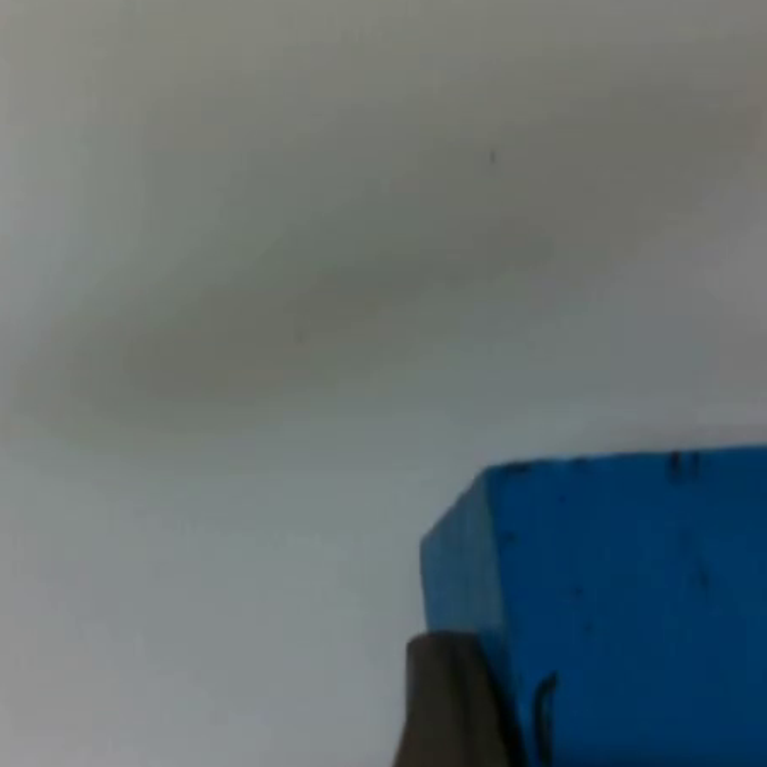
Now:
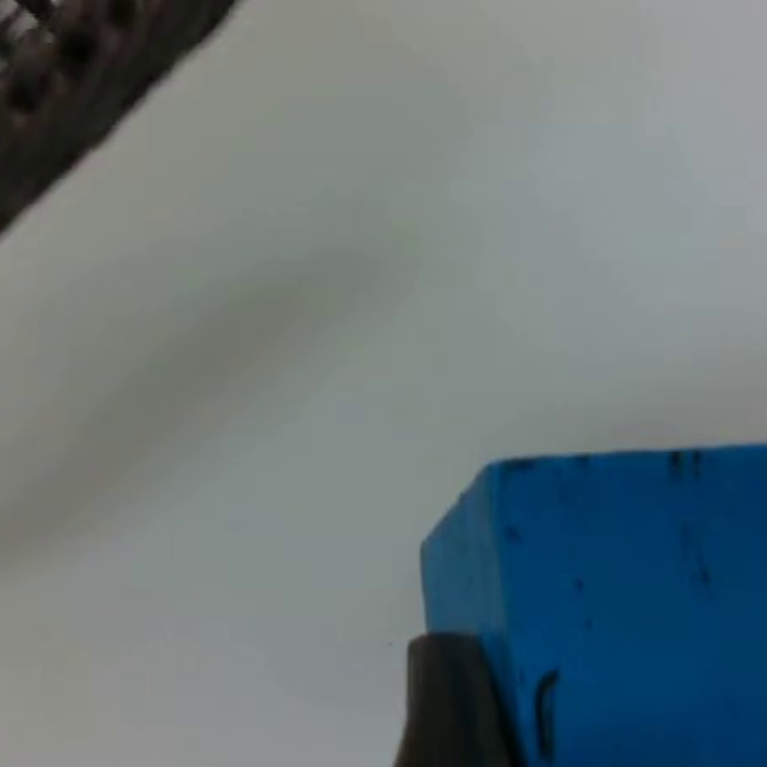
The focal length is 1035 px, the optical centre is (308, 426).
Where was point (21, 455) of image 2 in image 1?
[256, 201]
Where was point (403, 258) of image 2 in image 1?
out of view
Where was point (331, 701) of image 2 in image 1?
out of view
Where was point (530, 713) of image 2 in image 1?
on the gripper
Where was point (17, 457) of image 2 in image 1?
[247, 202]
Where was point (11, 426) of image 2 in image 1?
[255, 129]
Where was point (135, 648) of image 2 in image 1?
[368, 738]
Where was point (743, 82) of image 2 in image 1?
out of view
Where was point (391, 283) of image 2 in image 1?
out of view
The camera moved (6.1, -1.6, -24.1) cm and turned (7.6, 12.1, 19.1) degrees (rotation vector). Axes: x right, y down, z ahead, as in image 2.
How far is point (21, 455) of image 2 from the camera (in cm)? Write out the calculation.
In image 1: (256, 201)
Lens distortion: small
Without the rotation = (256, 201) rotated by (-7.6, -12.1, -19.1) degrees = (-13, 400)
Parallax in y = 400 − 455 = -55 px
Pixels from centre = 400 − 426 = -26 px
Depth = (focal length × move down − pixels from centre × move ahead) / parallax = (1035 × (-1.6) − (-26) × (-24.1)) / (-55) = (-1656 − 626.6) / (-55) = -2282.6 / (-55) = 41.5 cm
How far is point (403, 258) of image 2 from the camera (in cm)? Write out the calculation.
In image 1: out of view, so can't triangulate
Estimated depth ≈ 44.7 cm
